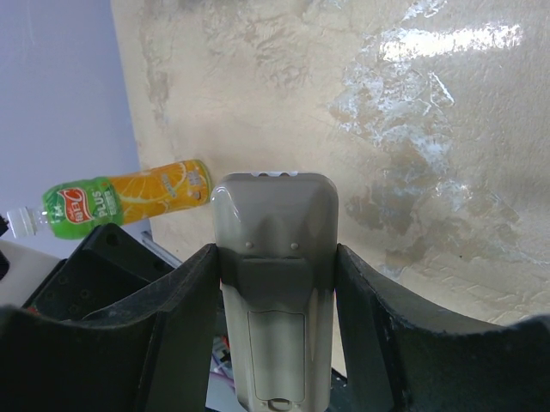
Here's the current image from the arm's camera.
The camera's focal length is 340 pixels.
Which is further into the scene, pixel (452, 173) or pixel (137, 63)?
pixel (137, 63)

Estimate the camera's range to pixel (421, 138).
8.8 inches

whether pixel (198, 393) is farther from the viewer than pixel (358, 136)
nope

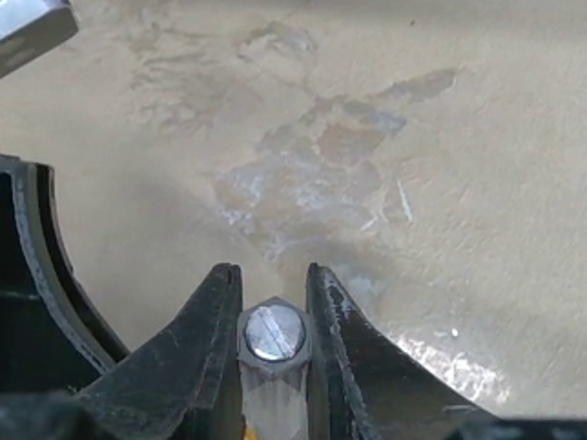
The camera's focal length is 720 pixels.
Which is further into the scene, pixel (108, 123) or pixel (573, 35)?
pixel (108, 123)

Estimate the camera's range to pixel (473, 360).
9.3 inches

whether pixel (214, 22) is farther from the viewer than pixel (110, 391)
yep

